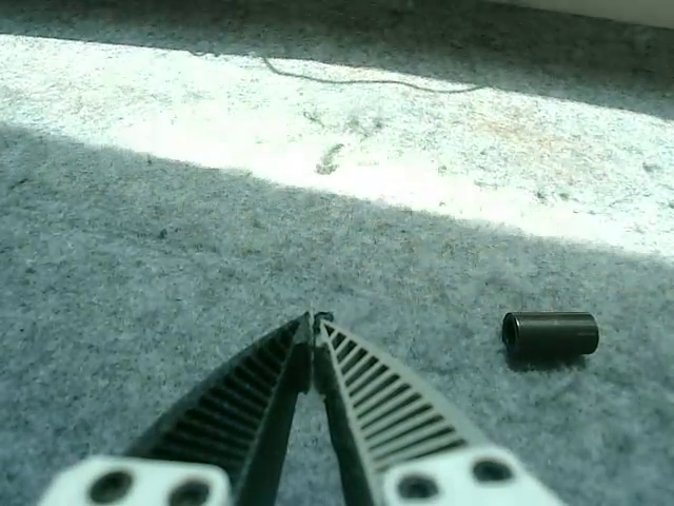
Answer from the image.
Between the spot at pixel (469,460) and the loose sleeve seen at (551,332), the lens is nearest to the spot at pixel (469,460).
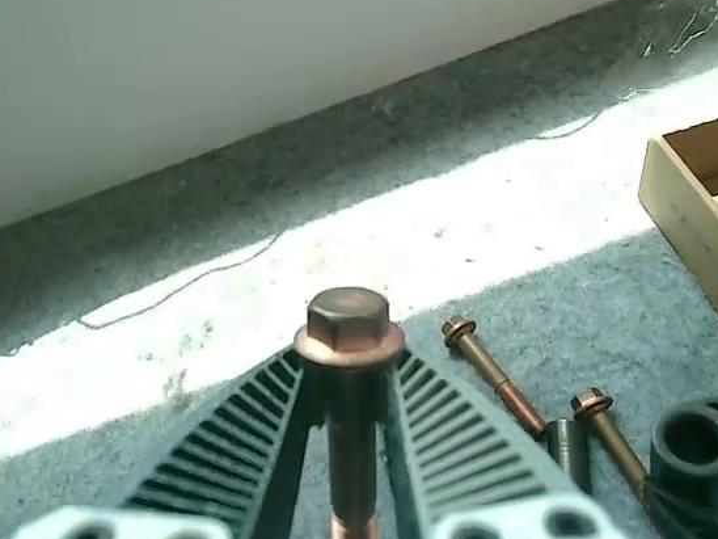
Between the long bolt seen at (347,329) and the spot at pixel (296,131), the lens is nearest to the long bolt seen at (347,329).
